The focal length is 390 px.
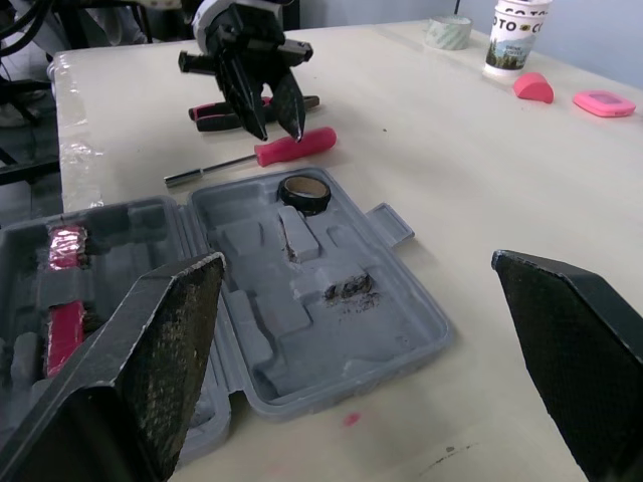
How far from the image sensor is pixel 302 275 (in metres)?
0.26

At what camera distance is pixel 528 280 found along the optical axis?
85 mm

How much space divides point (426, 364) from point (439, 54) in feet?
1.95

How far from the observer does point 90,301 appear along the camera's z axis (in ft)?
0.80

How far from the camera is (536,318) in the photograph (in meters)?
0.08

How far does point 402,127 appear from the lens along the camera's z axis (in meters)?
0.45

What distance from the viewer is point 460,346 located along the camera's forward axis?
0.748ft

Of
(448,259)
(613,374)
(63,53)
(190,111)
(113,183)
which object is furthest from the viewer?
(63,53)

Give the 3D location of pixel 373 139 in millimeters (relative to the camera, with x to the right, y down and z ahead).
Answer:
(57, -107, 420)

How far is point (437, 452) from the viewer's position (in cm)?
18.8

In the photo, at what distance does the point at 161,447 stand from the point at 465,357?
194mm

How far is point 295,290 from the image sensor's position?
25.2 cm

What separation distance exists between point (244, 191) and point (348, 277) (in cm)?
12.2

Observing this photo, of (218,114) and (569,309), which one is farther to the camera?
(218,114)

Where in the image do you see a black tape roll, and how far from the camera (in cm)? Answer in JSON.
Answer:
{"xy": [304, 193], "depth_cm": 32.6}

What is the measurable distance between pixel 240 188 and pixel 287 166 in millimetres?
70

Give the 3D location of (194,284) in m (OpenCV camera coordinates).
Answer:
(-0.026, 0.009, 0.082)

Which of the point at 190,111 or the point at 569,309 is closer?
the point at 569,309
